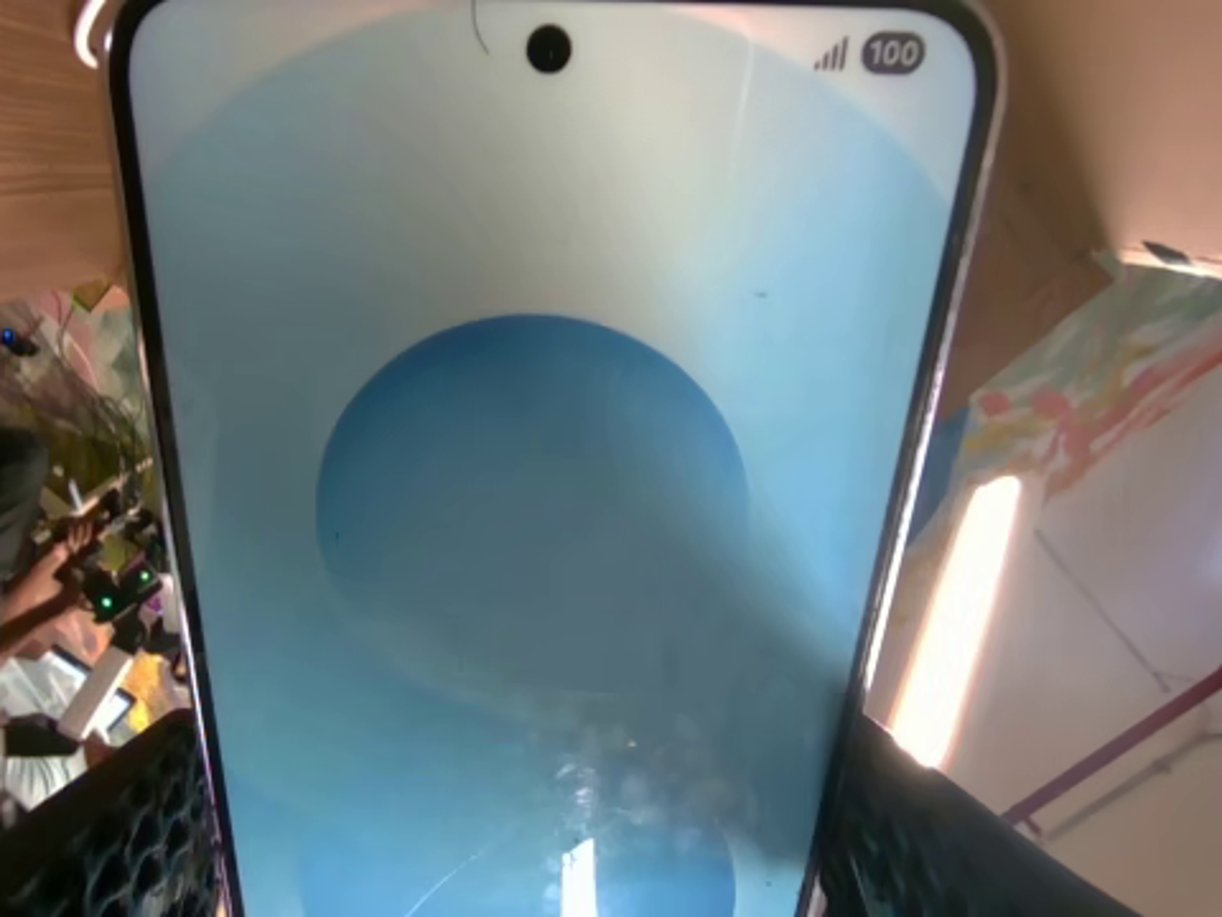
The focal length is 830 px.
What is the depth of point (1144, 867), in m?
2.04
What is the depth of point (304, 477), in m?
0.07
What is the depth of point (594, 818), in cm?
8.9
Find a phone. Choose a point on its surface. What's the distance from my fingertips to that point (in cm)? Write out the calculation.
Where the fingertips would meet: pixel (512, 753), depth ≈ 9.5 cm
Phone: pixel (551, 238), depth ≈ 6.8 cm
Forward = object depth − fingertip depth = 6.8 − 9.5 = -2.7 cm
Right of the fingertips ≈ 0.3 cm
Down from the fingertips ≈ -5.2 cm
Straight-line distance = √(forward² + right² + down²) = √((-2.7)² + 0.3² + (-5.2)²) = 5.9 cm
